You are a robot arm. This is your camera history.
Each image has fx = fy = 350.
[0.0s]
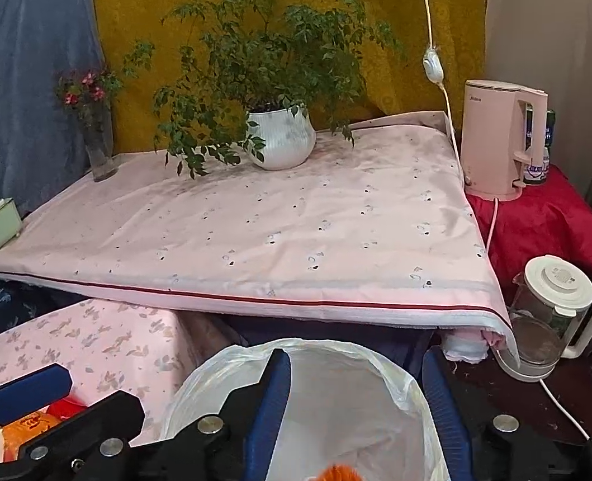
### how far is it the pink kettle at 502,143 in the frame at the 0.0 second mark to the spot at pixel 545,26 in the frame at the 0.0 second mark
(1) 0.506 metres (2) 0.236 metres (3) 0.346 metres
3

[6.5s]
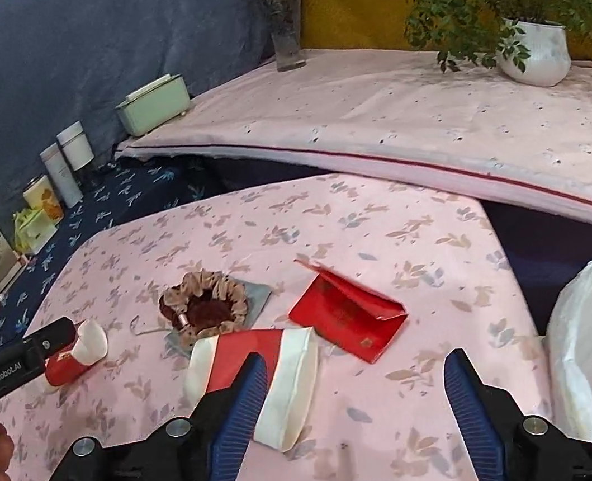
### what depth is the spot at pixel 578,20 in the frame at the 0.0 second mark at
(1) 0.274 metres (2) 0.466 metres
2

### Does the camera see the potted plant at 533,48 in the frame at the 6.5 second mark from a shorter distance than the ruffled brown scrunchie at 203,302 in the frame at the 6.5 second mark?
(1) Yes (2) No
2

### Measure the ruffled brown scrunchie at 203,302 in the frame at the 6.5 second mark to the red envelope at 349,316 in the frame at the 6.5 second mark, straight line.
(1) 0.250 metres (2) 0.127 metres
2

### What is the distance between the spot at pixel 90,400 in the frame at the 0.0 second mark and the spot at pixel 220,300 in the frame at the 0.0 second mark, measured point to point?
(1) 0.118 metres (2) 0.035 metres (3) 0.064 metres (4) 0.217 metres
4

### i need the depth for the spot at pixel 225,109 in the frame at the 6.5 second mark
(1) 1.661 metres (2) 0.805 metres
2

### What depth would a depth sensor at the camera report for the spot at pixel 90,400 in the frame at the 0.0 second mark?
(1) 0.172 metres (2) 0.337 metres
2

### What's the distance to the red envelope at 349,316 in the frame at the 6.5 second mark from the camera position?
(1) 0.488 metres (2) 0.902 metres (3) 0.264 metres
3

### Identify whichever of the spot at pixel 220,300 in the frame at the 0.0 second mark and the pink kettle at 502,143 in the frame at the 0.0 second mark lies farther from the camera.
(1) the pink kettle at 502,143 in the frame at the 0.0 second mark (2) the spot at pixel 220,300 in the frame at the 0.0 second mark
1

